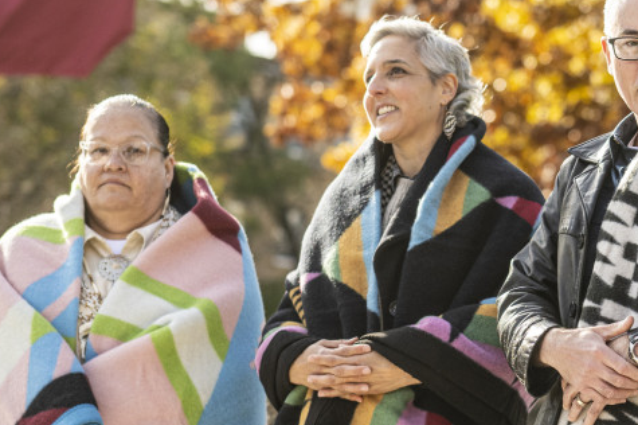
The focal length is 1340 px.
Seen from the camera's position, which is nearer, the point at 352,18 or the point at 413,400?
the point at 413,400

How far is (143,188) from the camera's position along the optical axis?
4.28m

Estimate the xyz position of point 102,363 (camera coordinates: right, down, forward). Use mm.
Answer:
(-638, 449, 4032)

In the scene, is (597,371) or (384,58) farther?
(384,58)

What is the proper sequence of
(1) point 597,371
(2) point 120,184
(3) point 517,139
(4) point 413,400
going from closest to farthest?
(1) point 597,371 → (4) point 413,400 → (2) point 120,184 → (3) point 517,139

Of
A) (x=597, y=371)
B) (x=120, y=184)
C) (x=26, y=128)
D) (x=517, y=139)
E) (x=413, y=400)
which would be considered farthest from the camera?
(x=26, y=128)

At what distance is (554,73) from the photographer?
1258 cm

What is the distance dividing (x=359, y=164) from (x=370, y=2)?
1030cm

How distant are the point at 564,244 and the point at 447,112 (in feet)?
2.52

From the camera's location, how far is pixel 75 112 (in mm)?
26876

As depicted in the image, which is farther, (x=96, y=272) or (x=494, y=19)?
(x=494, y=19)

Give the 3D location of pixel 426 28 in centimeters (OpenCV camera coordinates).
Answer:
(31, -52, 383)

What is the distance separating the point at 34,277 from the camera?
4221 millimetres

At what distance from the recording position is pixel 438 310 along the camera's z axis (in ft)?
11.8

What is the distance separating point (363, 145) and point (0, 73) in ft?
14.0

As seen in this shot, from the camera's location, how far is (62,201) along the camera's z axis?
4.42 m

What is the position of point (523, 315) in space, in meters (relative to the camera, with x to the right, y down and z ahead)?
(0.49, 0.25, 3.19)

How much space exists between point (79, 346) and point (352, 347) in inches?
40.2

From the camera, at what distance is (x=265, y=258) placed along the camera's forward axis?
4242cm

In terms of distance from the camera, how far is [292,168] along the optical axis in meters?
38.6

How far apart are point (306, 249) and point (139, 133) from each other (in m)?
0.71

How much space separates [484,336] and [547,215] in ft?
1.21

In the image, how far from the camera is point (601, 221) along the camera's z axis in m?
3.16
